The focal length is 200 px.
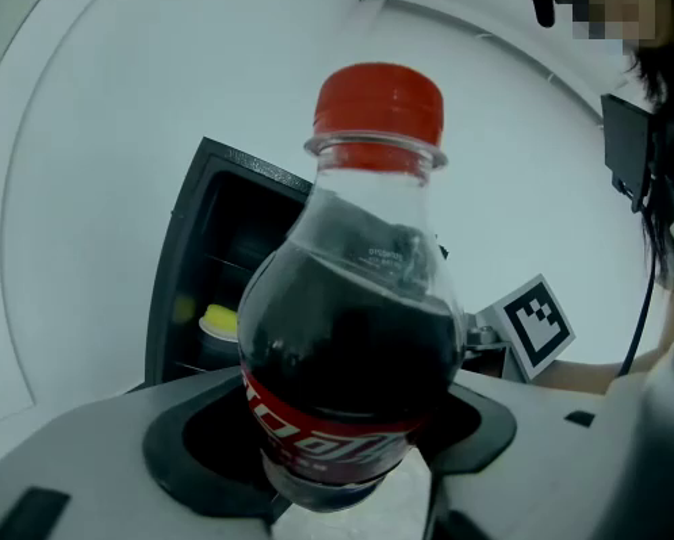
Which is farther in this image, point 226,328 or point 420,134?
point 226,328

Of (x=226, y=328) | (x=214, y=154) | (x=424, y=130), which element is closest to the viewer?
(x=424, y=130)

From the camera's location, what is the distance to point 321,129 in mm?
65

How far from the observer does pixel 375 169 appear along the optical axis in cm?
6.2

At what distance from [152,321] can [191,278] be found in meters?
0.094

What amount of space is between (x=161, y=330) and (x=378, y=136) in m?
0.367

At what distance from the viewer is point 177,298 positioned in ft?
0.852

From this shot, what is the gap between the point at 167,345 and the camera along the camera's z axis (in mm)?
263

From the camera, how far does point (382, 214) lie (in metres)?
0.064

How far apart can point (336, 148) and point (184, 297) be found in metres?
0.354

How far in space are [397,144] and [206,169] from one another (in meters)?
0.271

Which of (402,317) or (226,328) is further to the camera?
(226,328)

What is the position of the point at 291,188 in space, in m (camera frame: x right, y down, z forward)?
(-0.064, -0.114, 0.271)

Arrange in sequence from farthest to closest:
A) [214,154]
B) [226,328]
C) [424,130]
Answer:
1. [226,328]
2. [214,154]
3. [424,130]

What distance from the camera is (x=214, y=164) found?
22.7cm

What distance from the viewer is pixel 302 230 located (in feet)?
0.236

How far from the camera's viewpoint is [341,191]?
0.218ft

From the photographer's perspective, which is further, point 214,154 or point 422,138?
point 214,154

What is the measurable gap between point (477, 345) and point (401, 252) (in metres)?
0.150

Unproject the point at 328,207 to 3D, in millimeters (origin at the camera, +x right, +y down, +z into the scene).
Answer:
(-3, -21, 68)

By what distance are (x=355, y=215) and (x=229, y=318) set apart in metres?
0.516

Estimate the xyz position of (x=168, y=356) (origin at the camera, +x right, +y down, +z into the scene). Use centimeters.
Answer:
(-28.7, 15.1, 27.6)

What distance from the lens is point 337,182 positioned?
0.067 metres
